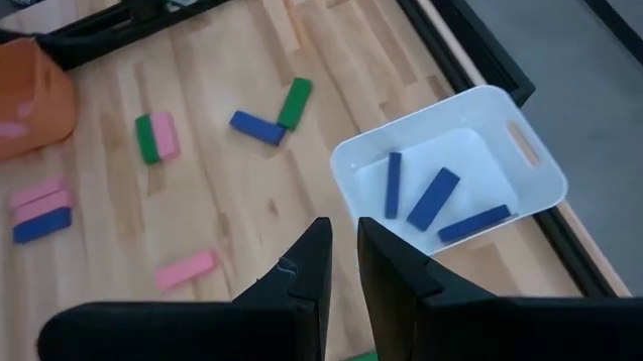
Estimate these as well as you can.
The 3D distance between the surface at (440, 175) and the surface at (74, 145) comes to 529 mm.
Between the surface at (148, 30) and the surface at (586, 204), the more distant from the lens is the surface at (586, 204).
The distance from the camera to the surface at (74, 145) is 493 mm.
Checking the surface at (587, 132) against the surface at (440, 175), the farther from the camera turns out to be the surface at (587, 132).
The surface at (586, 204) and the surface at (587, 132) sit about 280 mm from each other.
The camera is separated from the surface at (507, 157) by 365 mm.
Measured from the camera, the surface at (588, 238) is 347 mm away.
